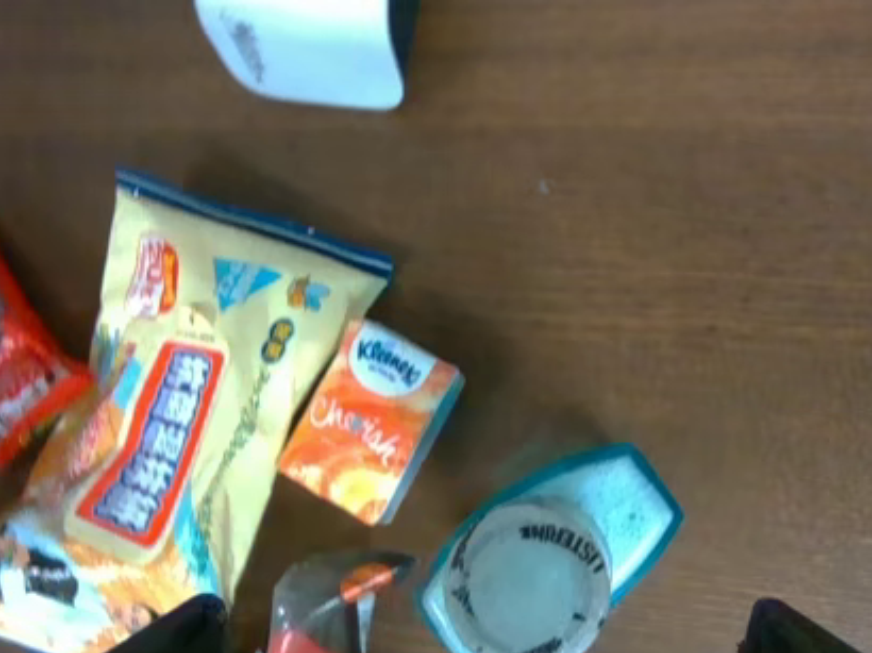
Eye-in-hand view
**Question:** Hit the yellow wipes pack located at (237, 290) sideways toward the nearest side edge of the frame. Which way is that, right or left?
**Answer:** Left.

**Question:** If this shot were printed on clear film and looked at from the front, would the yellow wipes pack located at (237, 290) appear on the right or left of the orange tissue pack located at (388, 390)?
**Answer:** Left.

